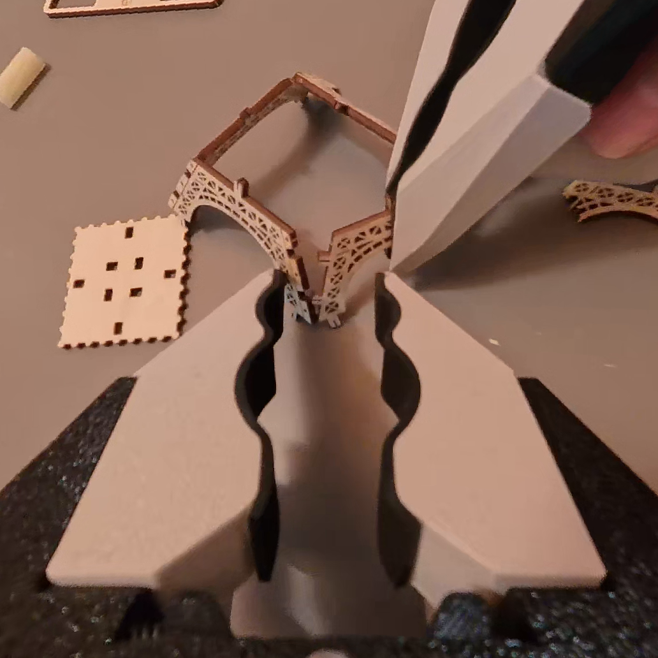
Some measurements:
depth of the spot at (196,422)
0.086 m
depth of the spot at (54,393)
0.177 m
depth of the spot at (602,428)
0.133 m
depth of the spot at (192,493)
0.074 m
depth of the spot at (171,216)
0.184 m
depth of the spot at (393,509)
0.073 m
